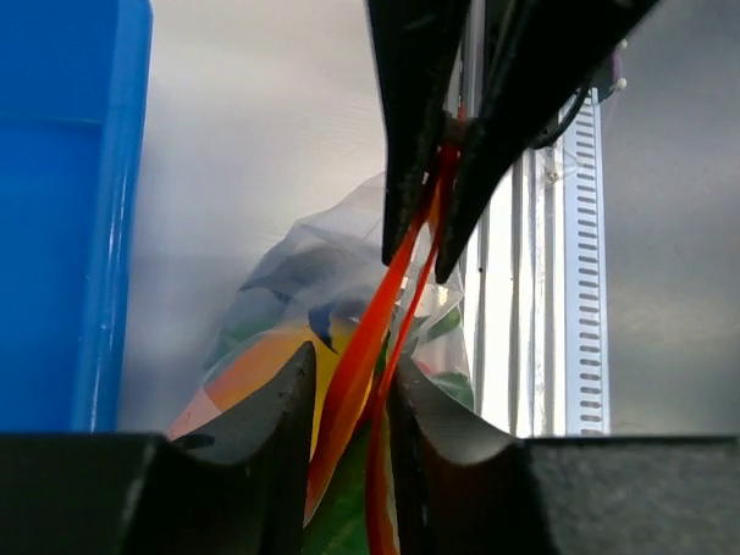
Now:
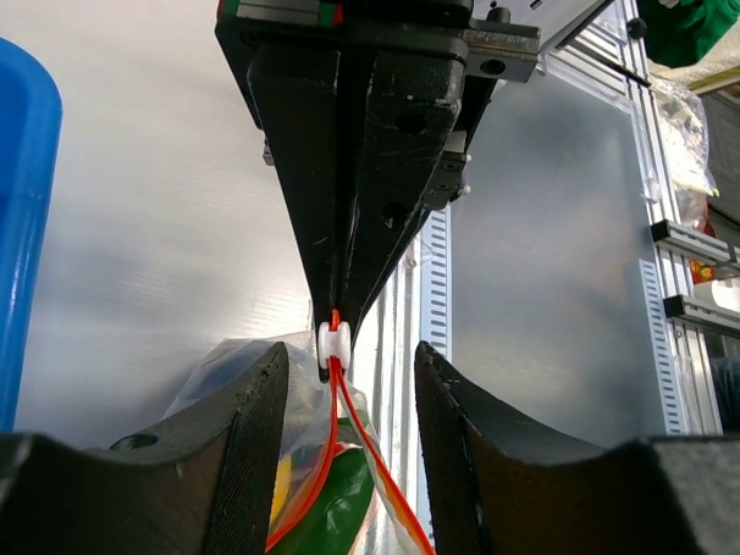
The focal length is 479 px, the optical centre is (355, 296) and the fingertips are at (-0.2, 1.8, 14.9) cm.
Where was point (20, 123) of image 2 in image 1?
[113, 36]
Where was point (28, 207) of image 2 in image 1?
[124, 124]
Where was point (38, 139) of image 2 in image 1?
[128, 47]
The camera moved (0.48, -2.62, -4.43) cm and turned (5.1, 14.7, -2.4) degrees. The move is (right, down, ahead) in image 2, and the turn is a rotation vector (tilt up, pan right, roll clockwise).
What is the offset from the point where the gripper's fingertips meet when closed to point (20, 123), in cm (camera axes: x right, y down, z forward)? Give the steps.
In image 1: (113, 36)
Lens distortion: small
Without the rotation = (113, 36) rotated by (-5.1, -14.7, 2.4) degrees = (-38, 34)
Parallax in y = 34 - 123 = -89 px
Pixels from centre = 34 - 296 = -262 px
Depth = (focal length · move down - pixels from centre · move ahead) / parallax = (479 · (-2.62) - (-262) · (-4.43)) / (-89) = (-1254.98 - 1160.66) / (-89) = -2415.64 / (-89) = 27.1 cm
Right of the camera ≈ -19.3 cm
Down from the camera ≈ -9.9 cm
From the fingertips = (right, down, depth) - fingertips = (-19.3, -9.9, 27.1) - (-0.2, 1.8, 14.9) = (-19.1, -11.7, 12.2) cm
Between the fingers? no
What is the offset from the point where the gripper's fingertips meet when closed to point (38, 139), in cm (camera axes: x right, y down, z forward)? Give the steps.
In image 1: (128, 47)
Lens distortion: small
Without the rotation = (128, 47) rotated by (-5.1, -14.7, 2.4) degrees = (-19, 49)
Parallax in y = 49 - 139 = -90 px
Pixels from centre = 49 - 296 = -247 px
Depth = (focal length · move down - pixels from centre · move ahead) / parallax = (479 · (-2.62) - (-247) · (-4.43)) / (-90) = (-1254.98 - 1094.21) / (-90) = -2349.19 / (-90) = 26.1 cm
Right of the camera ≈ -17.6 cm
Down from the camera ≈ -8.6 cm
From the fingertips = (right, down, depth) - fingertips = (-17.6, -8.6, 26.1) - (-0.2, 1.8, 14.9) = (-17.4, -10.4, 11.2) cm
Between the fingers? no
